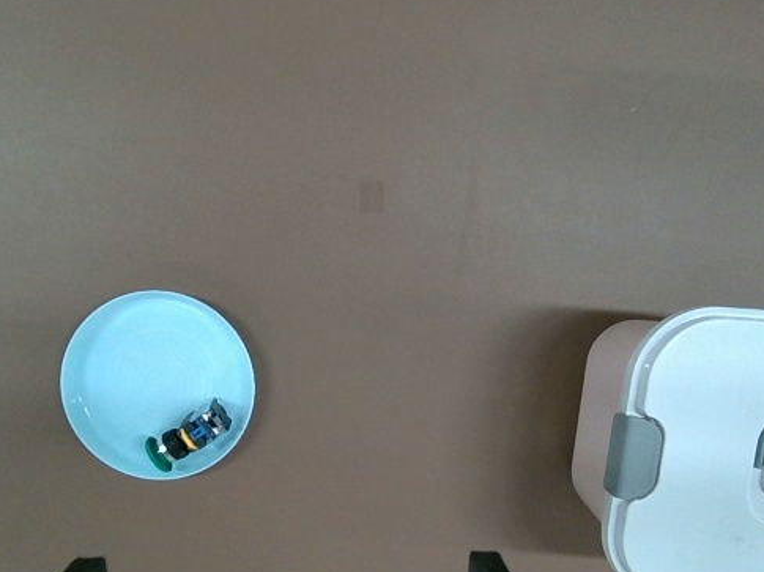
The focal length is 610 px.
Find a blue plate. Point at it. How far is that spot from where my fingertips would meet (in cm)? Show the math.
Where the fingertips would meet: pixel (293, 567), depth ≈ 16.4 cm
Blue plate: pixel (148, 360), depth ≈ 59.3 cm
Ahead = object depth - fingertip depth = 59.3 - 16.4 = 42.9 cm
Right of the fingertips ≈ -16.7 cm
Down from the fingertips ≈ -3.9 cm
Distance = √(ahead² + right² + down²) = √(42.9² + (-16.7)² + (-3.9)²) = 46.2 cm
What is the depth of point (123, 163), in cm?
56.9
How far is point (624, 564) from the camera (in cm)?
46.7
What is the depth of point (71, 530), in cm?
61.6
